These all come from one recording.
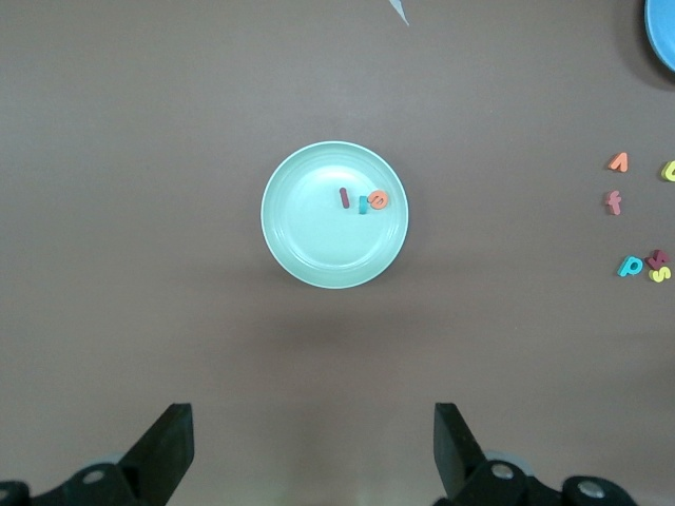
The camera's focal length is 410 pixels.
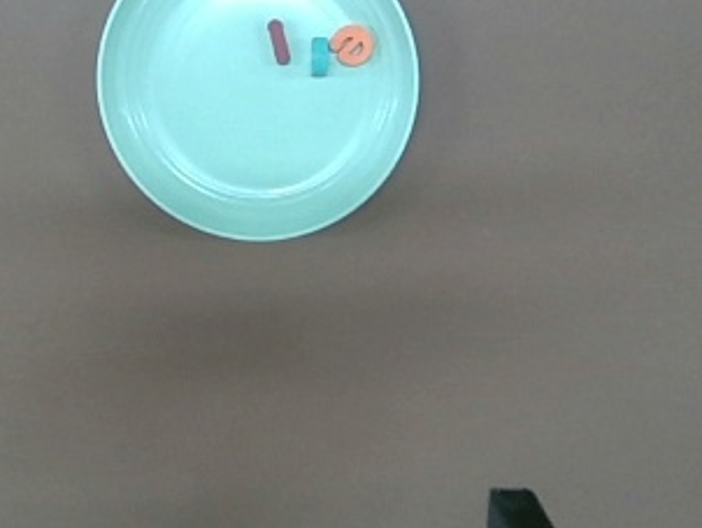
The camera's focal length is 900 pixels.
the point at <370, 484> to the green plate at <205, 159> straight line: 25.7 cm.
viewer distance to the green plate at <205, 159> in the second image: 56.9 cm.
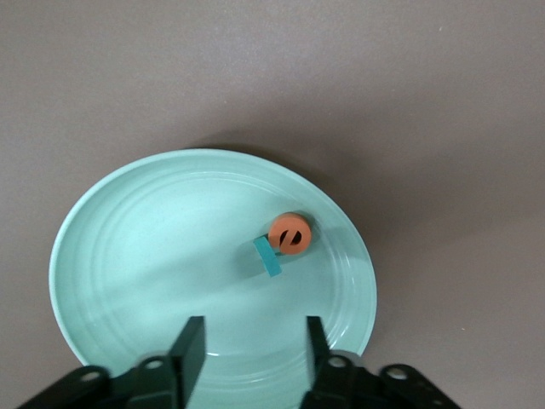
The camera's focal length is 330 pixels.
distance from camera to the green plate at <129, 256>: 20.8 cm.
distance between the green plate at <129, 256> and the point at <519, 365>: 29.3 cm.
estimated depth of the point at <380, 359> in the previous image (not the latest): 62.3 cm.
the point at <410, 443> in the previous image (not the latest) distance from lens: 64.2 cm.
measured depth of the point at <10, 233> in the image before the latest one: 58.1 cm.
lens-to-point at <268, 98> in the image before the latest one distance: 56.1 cm.
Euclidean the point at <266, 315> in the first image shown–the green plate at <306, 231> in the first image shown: 14.0 cm.
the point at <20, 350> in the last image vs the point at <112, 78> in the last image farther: The point at <20, 350> in the last image.
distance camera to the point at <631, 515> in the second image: 67.0 cm.
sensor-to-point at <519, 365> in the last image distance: 24.8 cm.
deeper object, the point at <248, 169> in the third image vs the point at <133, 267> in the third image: The point at <133, 267> in the third image.
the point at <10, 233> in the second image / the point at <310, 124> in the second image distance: 21.1 cm.
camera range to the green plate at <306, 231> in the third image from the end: 56.9 cm.
